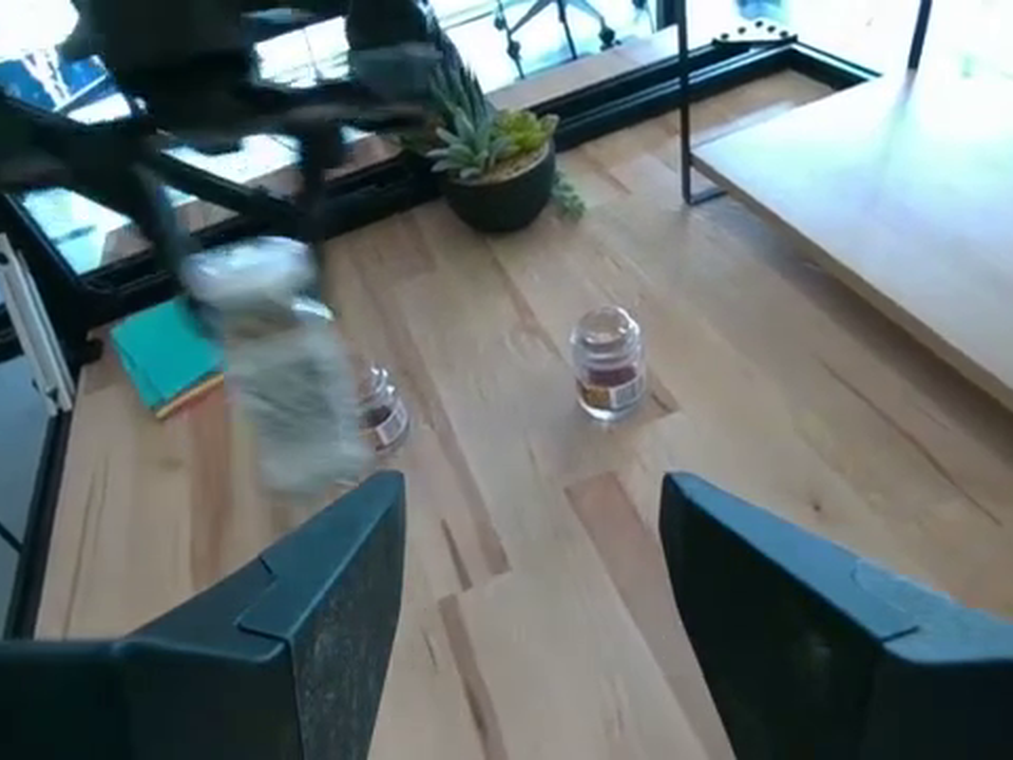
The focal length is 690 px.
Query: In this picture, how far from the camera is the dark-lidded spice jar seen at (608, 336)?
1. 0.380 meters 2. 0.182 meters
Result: 1
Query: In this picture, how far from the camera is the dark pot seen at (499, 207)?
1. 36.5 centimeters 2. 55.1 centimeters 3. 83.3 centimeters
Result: 2
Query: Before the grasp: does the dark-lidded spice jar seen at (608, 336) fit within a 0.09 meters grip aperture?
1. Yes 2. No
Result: 1
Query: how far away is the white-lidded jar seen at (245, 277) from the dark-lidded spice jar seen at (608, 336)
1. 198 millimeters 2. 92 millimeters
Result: 1
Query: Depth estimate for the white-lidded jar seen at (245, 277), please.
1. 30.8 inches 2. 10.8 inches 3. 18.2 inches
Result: 2
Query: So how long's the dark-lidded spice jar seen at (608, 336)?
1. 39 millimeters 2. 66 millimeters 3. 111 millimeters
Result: 2
